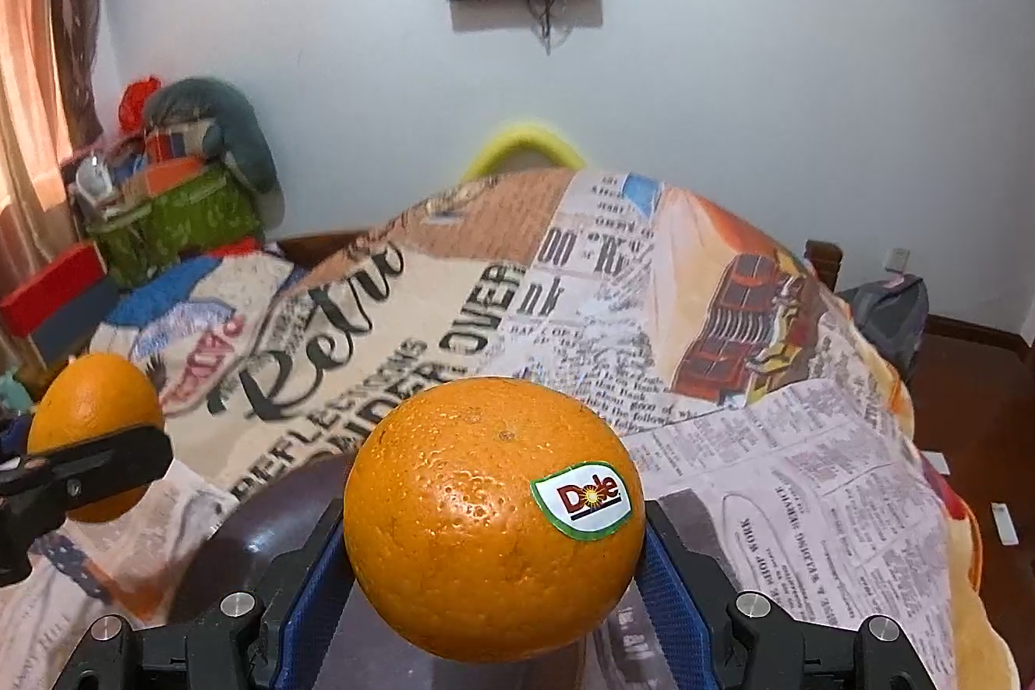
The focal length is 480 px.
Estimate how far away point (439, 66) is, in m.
1.148
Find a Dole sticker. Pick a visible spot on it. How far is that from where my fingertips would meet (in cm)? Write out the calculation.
Where the fingertips would meet: pixel (495, 524), depth ≈ 12.9 cm
Dole sticker: pixel (584, 498), depth ≈ 8.3 cm
Forward = object depth − fingertip depth = 8.3 − 12.9 = -4.6 cm
Right of the fingertips ≈ 1.5 cm
Down from the fingertips ≈ -1.7 cm
Distance = √(forward² + right² + down²) = √((-4.6)² + 1.5² + (-1.7)²) = 5.1 cm
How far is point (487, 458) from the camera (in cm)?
8.5
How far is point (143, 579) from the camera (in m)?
0.204
